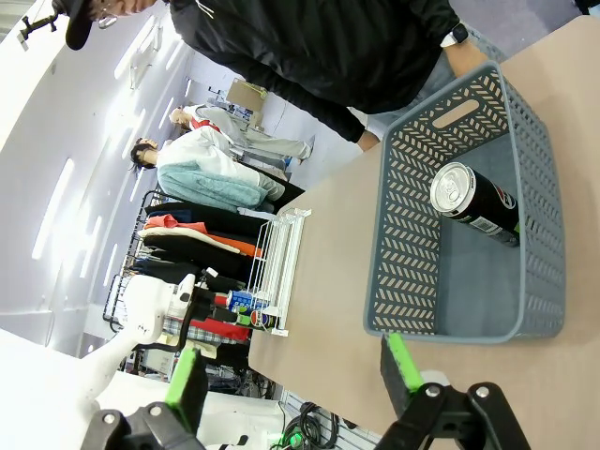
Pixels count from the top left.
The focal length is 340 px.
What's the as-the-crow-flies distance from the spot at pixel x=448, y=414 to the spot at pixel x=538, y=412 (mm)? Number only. 336
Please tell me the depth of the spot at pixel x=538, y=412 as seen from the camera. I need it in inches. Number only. 11.2
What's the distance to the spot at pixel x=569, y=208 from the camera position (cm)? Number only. 32.5
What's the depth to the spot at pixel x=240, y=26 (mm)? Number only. 612
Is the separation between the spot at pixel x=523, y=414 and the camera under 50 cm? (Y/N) Y
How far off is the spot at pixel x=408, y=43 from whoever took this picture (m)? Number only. 0.600
